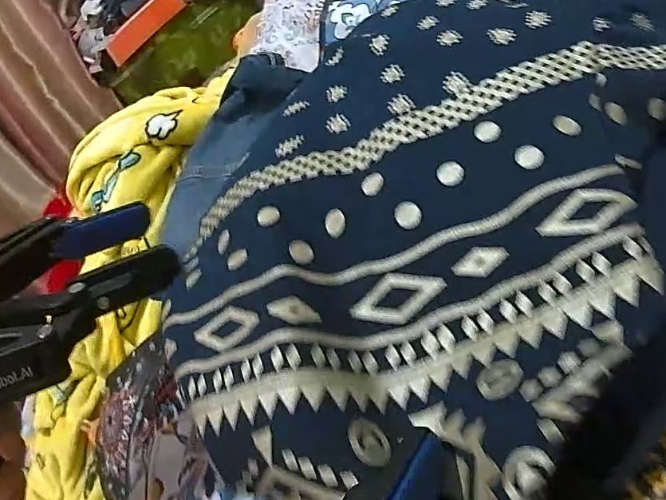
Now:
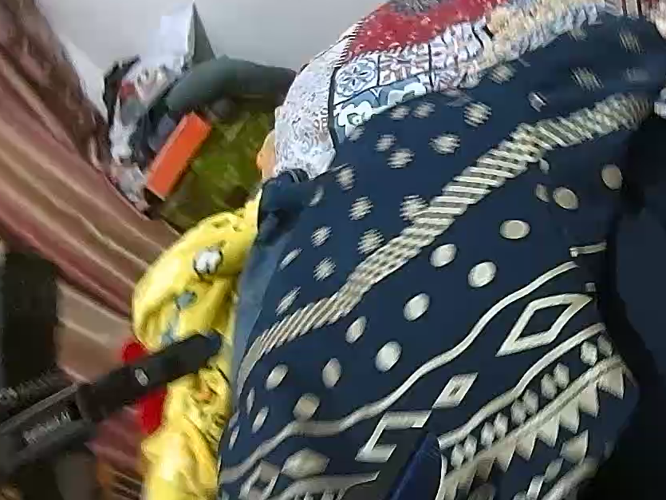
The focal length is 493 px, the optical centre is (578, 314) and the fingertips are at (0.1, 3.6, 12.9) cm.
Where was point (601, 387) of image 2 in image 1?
[644, 280]
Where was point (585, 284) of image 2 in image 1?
[629, 191]
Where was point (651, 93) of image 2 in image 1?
out of view
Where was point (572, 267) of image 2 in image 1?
[619, 172]
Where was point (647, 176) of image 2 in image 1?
out of view
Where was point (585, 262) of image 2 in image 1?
[627, 173]
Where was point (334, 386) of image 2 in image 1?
[338, 236]
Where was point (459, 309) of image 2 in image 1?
[496, 185]
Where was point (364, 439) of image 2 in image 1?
[363, 294]
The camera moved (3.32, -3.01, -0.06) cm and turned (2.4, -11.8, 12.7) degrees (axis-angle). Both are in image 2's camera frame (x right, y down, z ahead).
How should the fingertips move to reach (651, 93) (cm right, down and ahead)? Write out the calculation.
Same point in image 1: out of view, so can't triangulate
Depth ~ 19.2 cm
Right of the camera ~ 3.1 cm
Down from the camera ~ -9.3 cm
From the fingertips = (right, down, depth) - fingertips = (3.1, -9.3, 19.2) - (0.1, 3.6, 12.9) = (3.0, -12.9, 6.3) cm
Would closing now pinch that exact spot? no
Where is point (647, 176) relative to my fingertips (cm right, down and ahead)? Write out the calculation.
Same point in image 1: out of view, so can't triangulate
Depth ~ 18.5 cm
Right of the camera ~ 2.7 cm
Down from the camera ~ -5.4 cm
From the fingertips = (right, down, depth) - fingertips = (2.7, -5.4, 18.5) - (0.1, 3.6, 12.9) = (2.6, -9.0, 5.6) cm
Would closing now pinch that exact spot? no
